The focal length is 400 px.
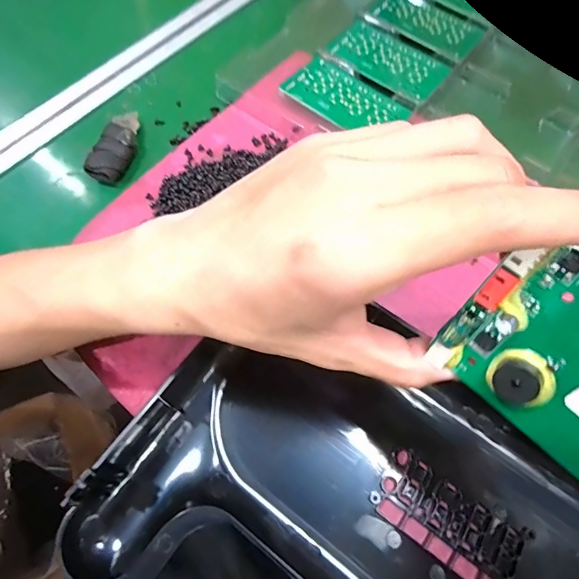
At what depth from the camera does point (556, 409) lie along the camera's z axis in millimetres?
129

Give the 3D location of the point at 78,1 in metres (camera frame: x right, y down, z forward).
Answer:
(-0.553, -0.755, 1.060)

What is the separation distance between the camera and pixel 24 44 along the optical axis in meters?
1.029

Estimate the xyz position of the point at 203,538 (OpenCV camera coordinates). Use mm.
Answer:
(-77, 223, 362)

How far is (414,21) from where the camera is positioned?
0.395m

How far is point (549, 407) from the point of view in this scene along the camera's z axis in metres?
0.130

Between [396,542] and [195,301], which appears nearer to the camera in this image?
[195,301]

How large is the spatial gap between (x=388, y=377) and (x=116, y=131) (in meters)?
0.309

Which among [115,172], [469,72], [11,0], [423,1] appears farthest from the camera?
[11,0]

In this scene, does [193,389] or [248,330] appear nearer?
[248,330]

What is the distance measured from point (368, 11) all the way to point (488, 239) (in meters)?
0.392

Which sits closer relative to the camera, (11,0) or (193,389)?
(193,389)

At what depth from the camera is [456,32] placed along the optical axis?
392 mm

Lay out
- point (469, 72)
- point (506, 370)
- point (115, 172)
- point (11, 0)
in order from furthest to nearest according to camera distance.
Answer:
point (11, 0) > point (469, 72) > point (115, 172) > point (506, 370)

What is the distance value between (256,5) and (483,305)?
0.423 meters

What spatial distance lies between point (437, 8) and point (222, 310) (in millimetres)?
431

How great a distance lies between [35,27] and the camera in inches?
40.16

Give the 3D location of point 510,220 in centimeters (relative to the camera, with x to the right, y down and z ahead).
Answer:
(5.5, -1.7, 10.0)

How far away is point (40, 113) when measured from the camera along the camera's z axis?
14.55 inches

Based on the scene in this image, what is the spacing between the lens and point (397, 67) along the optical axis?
1.217 feet

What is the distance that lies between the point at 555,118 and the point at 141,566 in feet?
1.469

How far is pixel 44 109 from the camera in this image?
374mm

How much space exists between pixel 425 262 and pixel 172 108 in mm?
342
